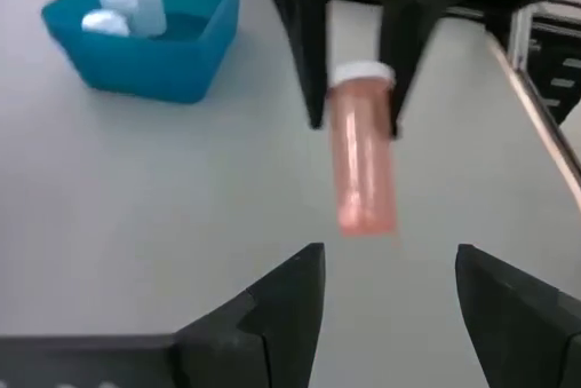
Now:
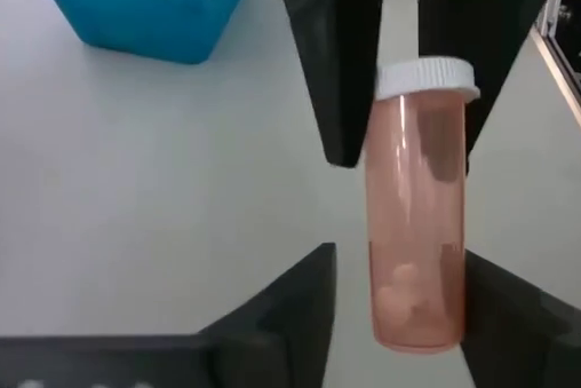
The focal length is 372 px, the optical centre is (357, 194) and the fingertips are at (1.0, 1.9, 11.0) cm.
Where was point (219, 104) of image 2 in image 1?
[214, 140]
